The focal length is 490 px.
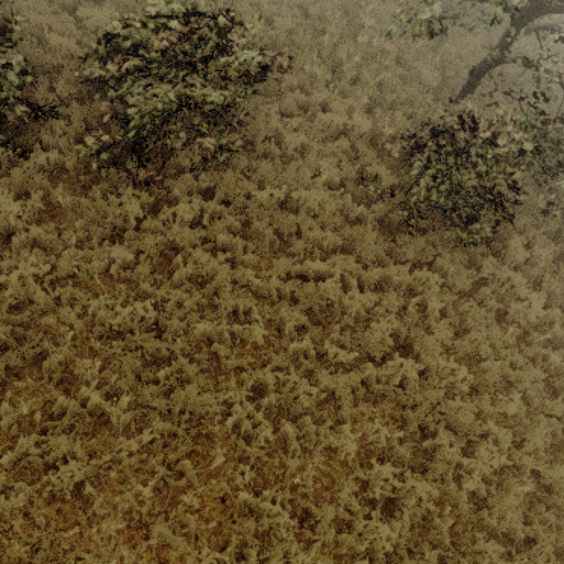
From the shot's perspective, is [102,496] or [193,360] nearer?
[102,496]

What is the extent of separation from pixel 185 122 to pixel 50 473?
20.5ft

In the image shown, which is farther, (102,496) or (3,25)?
(3,25)

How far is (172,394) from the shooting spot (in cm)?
636

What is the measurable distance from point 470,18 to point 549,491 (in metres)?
14.5

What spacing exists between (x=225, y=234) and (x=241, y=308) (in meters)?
1.42

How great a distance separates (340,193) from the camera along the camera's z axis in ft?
29.5

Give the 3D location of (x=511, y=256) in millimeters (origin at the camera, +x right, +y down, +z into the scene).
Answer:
(4785, -525, 9539)

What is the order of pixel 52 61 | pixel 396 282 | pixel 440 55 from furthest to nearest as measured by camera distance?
pixel 440 55 → pixel 52 61 → pixel 396 282

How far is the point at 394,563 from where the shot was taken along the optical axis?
6454 mm

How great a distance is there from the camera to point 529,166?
9680 mm

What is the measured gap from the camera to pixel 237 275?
7.68 meters

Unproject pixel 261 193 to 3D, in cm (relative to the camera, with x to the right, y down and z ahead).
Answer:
(-31, -155, 836)

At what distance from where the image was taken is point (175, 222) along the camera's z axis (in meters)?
8.49

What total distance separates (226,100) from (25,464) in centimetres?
552

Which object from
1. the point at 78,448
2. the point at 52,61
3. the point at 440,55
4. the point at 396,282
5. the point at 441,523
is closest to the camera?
the point at 78,448

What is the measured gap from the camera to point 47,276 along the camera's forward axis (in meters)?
7.15

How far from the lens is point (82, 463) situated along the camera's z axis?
5.86 meters

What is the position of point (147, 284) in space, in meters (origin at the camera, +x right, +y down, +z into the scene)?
(-1.90, 0.00, 7.41)

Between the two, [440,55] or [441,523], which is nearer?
[441,523]

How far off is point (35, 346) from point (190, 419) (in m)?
2.14

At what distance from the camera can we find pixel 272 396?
6975 mm

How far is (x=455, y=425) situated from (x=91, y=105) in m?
7.96
